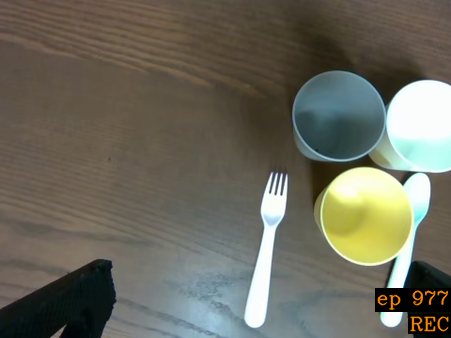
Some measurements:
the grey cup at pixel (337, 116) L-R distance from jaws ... right: 3.4 in
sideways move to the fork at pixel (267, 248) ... right: 0.5 in
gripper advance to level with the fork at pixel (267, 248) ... 7.1 in
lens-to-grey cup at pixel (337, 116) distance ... 12.7 in
